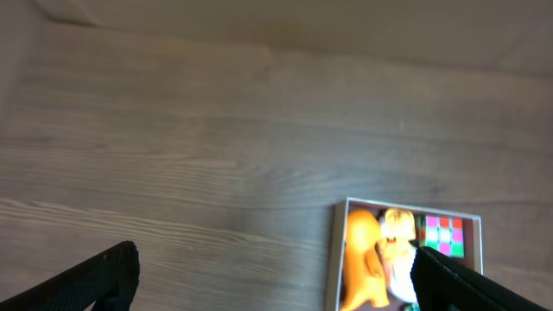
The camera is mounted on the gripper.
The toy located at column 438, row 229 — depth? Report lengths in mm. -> 426
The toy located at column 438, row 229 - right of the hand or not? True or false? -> True
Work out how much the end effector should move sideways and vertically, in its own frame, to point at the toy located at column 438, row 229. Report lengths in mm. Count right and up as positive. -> (246, -215)
